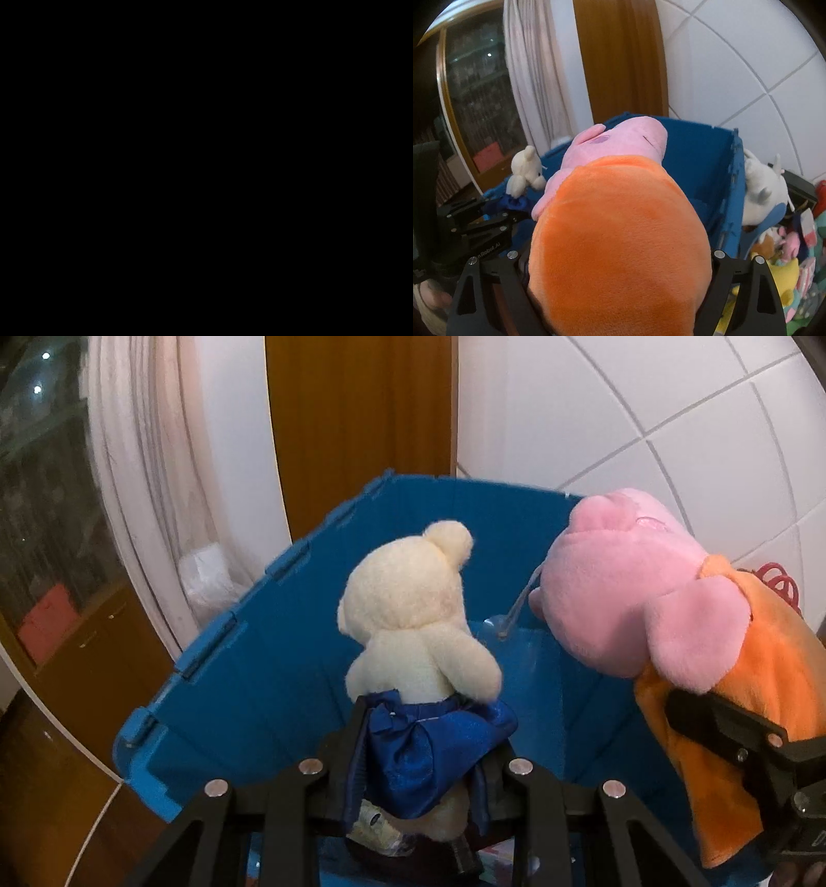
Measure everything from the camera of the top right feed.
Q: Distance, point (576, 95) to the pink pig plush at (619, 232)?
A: approx. 50.4 inches
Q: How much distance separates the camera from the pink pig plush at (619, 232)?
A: approx. 2.3 inches
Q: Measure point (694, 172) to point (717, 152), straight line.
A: approx. 4.8 inches
